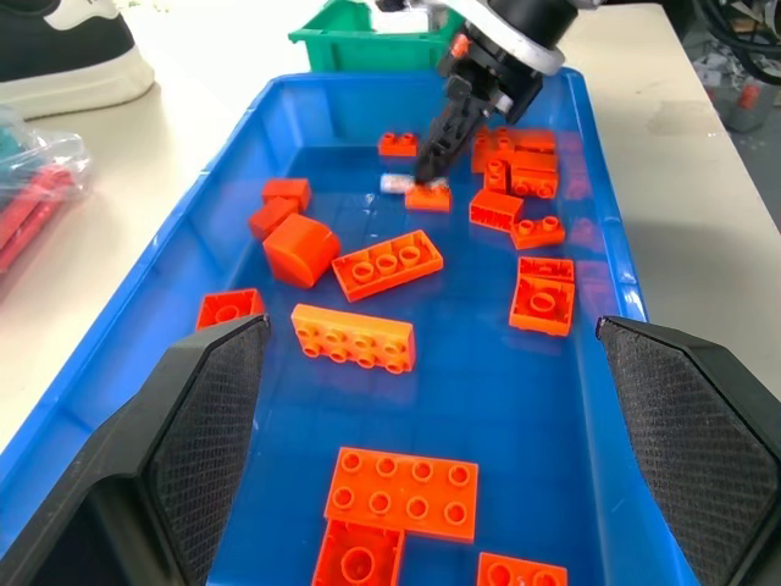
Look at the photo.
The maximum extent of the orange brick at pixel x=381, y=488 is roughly 0.059 m.
